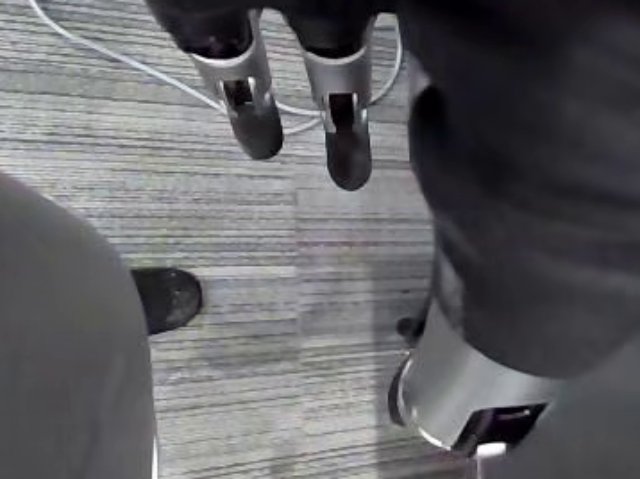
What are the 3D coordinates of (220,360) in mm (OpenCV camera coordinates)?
(-100, 127, 587)

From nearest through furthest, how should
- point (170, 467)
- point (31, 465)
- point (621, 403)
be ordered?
point (31, 465), point (621, 403), point (170, 467)

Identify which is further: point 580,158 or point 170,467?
point 170,467

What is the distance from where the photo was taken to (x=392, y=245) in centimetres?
63.1

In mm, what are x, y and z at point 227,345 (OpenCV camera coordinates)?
(-93, 113, 589)

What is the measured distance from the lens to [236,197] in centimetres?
59.9

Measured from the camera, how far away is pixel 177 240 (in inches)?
23.04

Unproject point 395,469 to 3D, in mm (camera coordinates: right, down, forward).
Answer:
(90, 269, 619)

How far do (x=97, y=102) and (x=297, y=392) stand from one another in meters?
0.358

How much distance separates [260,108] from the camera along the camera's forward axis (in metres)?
0.169

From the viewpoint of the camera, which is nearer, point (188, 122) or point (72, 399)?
point (72, 399)

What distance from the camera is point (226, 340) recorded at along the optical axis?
0.589m

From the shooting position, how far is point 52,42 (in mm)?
575

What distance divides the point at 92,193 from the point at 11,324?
0.475 metres

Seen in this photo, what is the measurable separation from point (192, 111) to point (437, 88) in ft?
1.870

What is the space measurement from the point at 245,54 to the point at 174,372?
0.497m

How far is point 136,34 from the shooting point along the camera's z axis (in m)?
0.590

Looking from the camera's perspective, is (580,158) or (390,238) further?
(390,238)

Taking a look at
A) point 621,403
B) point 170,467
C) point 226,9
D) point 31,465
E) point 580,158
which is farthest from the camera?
point 170,467

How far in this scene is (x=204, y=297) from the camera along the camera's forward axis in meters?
0.587

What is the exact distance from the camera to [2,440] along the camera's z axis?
0.118 metres

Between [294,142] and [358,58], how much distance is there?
0.477m

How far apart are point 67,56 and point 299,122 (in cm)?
22.7
